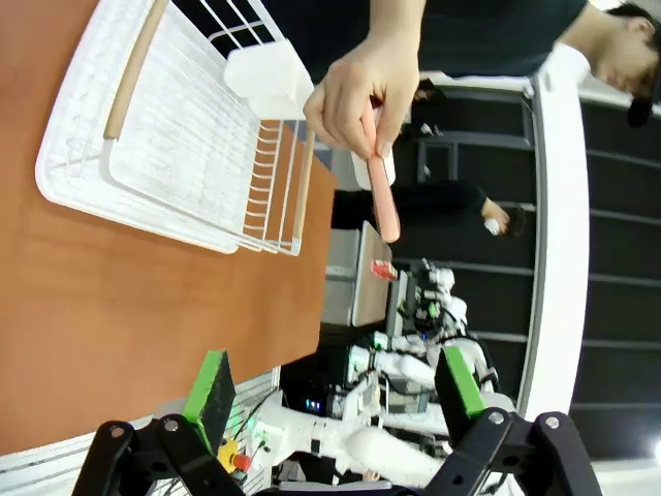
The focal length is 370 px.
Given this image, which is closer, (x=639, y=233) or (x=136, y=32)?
(x=136, y=32)

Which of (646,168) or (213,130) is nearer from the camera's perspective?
(213,130)

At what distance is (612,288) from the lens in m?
3.810

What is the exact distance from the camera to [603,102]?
159.23 inches

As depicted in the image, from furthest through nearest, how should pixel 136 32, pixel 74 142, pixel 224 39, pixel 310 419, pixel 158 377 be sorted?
pixel 310 419, pixel 224 39, pixel 158 377, pixel 136 32, pixel 74 142

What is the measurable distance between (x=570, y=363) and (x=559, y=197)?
6.858 feet

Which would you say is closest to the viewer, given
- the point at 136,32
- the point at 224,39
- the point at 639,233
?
the point at 136,32

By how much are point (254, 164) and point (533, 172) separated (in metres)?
4.827

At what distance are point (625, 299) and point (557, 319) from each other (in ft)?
3.488

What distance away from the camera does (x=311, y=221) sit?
3.536ft

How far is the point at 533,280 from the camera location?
4.164 m

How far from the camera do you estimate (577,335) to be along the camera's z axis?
3856 millimetres

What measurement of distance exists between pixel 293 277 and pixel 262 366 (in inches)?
10.01

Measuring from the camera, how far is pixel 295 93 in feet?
1.856

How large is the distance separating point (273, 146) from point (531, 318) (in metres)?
4.354

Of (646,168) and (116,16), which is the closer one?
(116,16)

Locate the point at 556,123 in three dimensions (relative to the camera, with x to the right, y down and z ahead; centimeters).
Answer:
(298.6, -171.7, 409.8)

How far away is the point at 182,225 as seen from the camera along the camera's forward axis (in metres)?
0.537

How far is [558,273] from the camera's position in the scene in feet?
13.325

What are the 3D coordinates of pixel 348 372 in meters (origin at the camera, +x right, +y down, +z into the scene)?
(0.108, 0.670, 2.047)

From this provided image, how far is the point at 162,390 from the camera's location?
19.94 inches

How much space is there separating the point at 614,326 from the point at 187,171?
16.728 feet

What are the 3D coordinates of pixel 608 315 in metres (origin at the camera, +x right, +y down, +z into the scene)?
(3.541, 0.782, 3.773)
